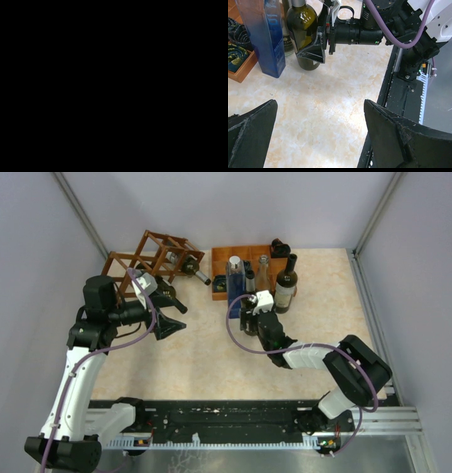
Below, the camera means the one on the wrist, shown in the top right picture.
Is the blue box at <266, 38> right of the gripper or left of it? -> Left
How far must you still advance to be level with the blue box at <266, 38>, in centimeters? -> ~20.4cm
